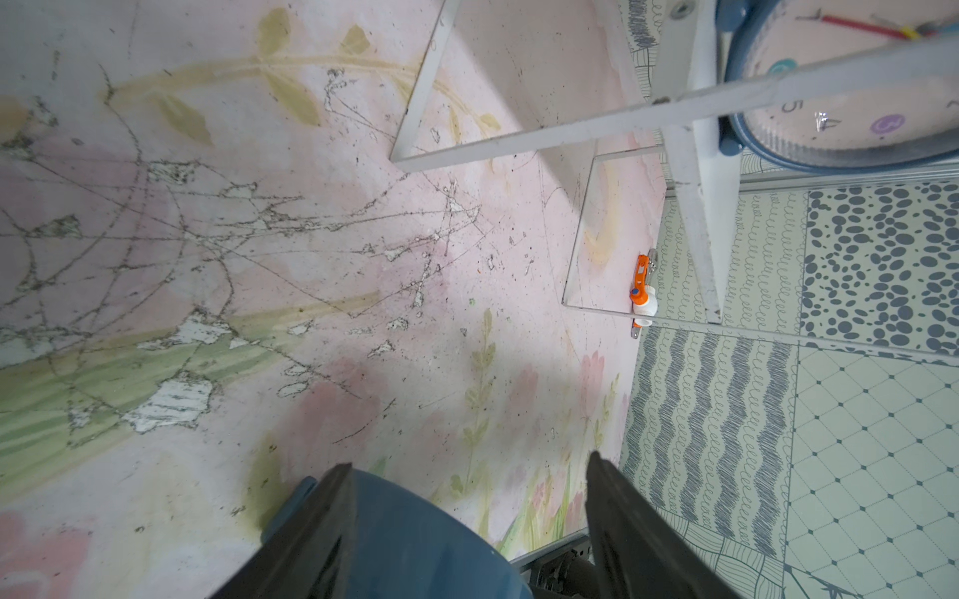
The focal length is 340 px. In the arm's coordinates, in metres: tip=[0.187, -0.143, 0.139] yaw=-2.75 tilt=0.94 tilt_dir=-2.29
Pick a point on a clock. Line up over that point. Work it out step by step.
Clock: at (830, 132)
Where the gripper would land: (282, 379)
Offset right in the picture: about 0.179 m
Offset up in the picture: about 0.116 m
Picture right, in the arm's axes = (cos(yaw), sin(yaw)) = (cos(-2.75), sin(-2.75)) = (-0.924, -0.382)
Picture up, in the arm's axes = (-sin(yaw), cos(yaw)) = (0.382, -0.924)
Move = offset right * picture right + offset up * picture up = 0.179 * (-0.924, -0.382) + 0.116 * (0.382, -0.924) = (-0.121, -0.176) m
Goal = tip + move = (0.187, -0.143) + (-0.121, -0.176) = (0.066, -0.319) m
Distance to move = sqrt((-0.121)^2 + (-0.176)^2) = 0.214 m
Already lined up (within 0.02 m)? 0.214 >= 0.02, so no
